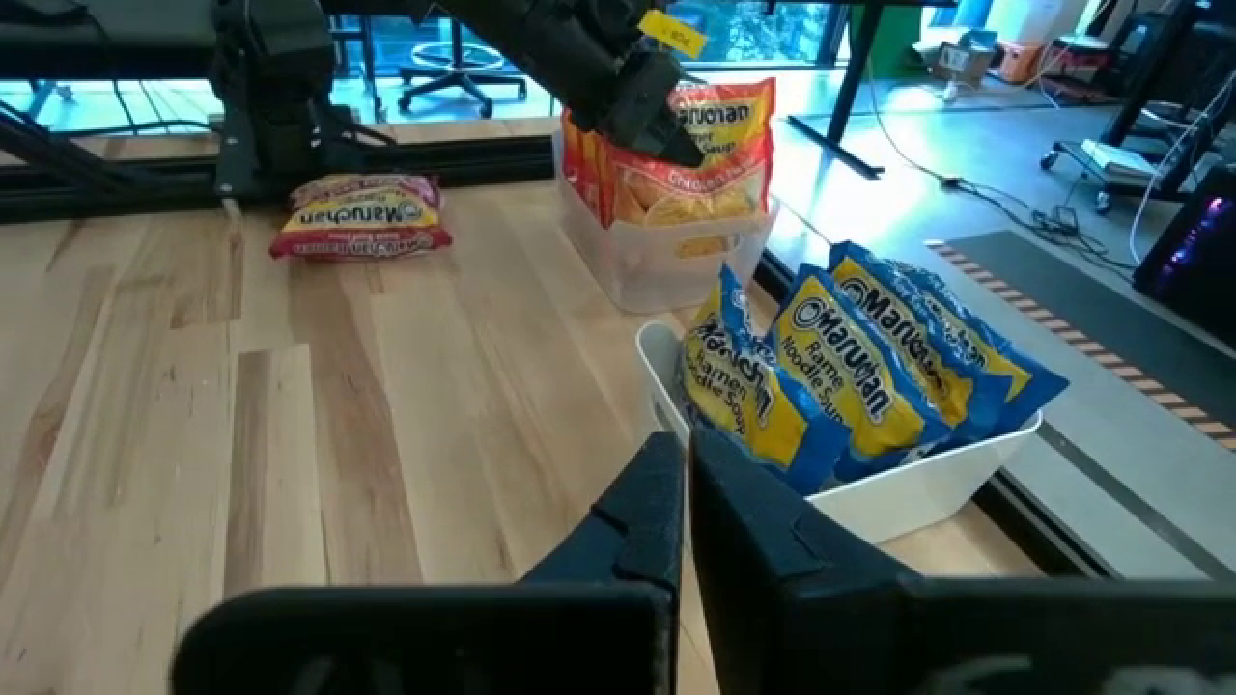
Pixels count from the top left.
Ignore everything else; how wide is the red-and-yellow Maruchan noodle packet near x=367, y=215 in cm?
11.3 centimetres

